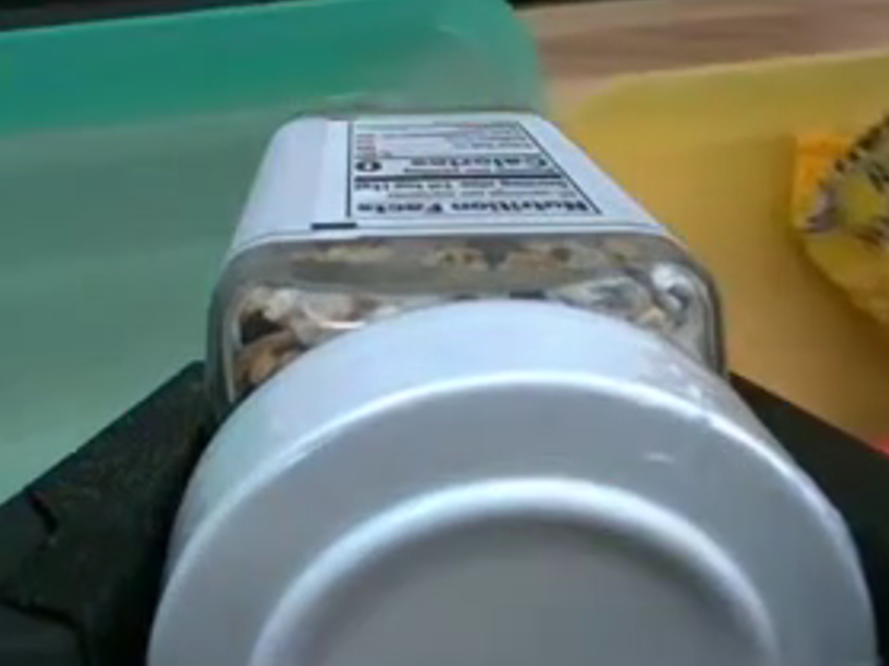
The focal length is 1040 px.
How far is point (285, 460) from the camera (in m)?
0.060
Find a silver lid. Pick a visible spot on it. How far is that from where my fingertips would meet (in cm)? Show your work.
Where the fingertips would meet: pixel (436, 401), depth: about 11.0 cm
Silver lid: pixel (517, 578), depth: about 5.9 cm
Forward = object depth - fingertip depth = 5.9 - 11.0 = -5.1 cm
Right of the fingertips: about 0.0 cm
Down from the fingertips: about 0.1 cm
Distance = sqrt(forward^2 + right^2 + down^2) = sqrt((-5.1)^2 + 0.0^2 + 0.1^2) = 5.1 cm
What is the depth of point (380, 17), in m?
0.227
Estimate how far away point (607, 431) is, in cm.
6.0
